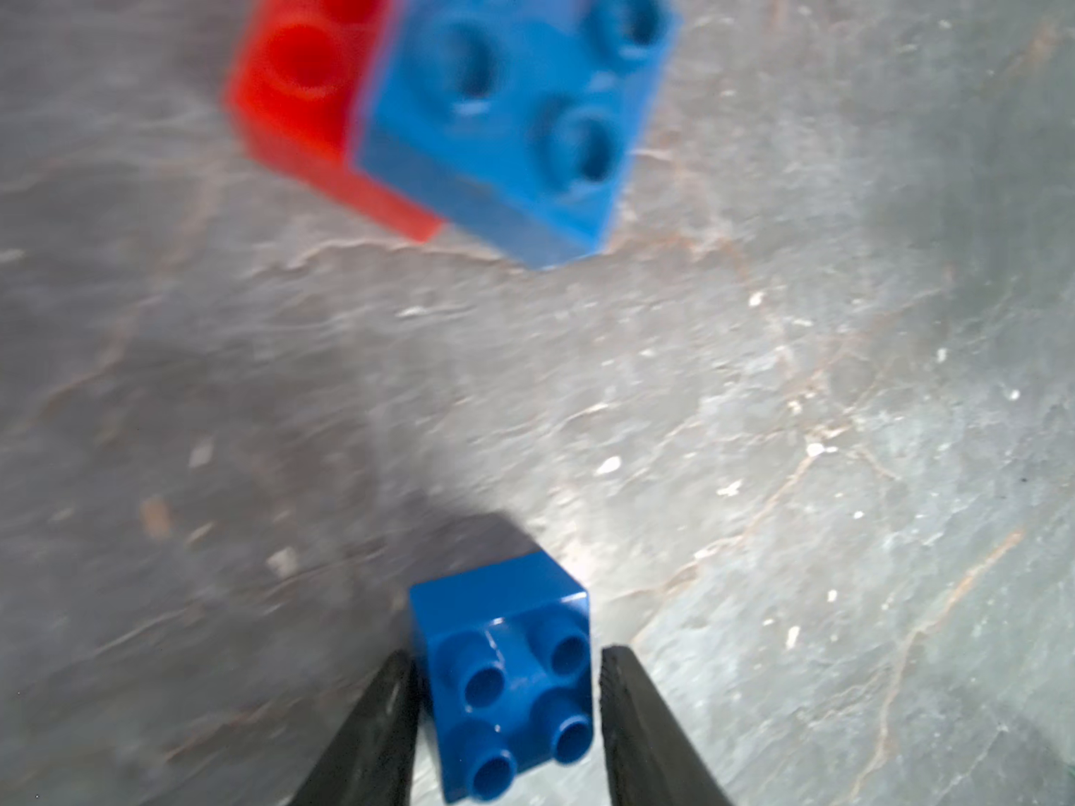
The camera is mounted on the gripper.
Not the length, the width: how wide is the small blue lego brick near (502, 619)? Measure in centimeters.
3.0

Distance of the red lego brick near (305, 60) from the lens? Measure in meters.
0.061

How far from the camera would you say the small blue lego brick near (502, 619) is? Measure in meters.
0.085

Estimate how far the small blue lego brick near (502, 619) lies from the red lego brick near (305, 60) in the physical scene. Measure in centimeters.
8.5

